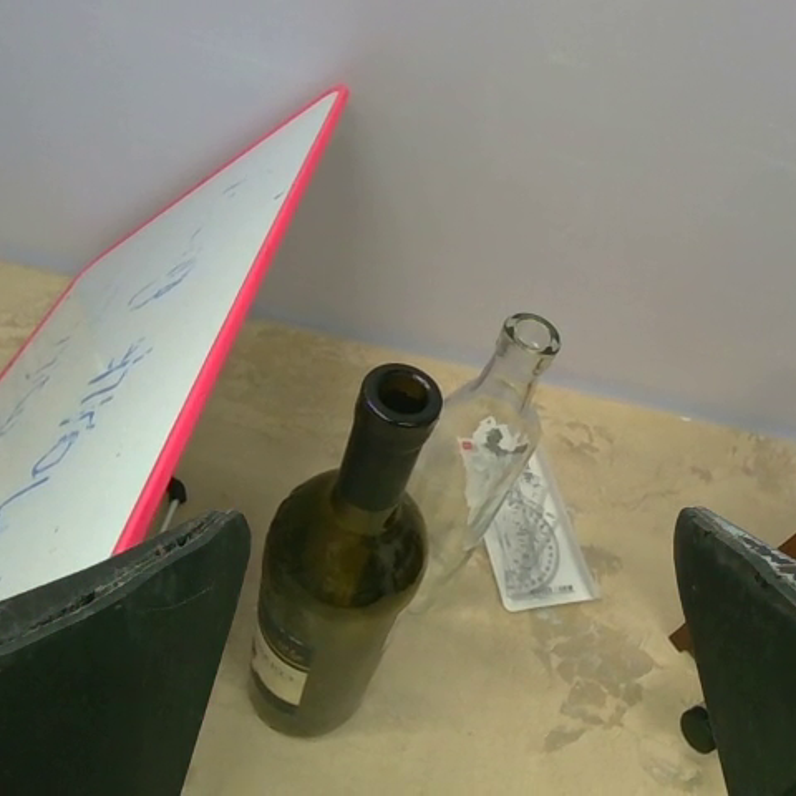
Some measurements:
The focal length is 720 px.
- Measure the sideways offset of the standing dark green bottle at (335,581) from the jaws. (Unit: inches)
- Left: 2.4in.
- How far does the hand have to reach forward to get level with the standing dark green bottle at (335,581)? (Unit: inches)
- 2.7in.
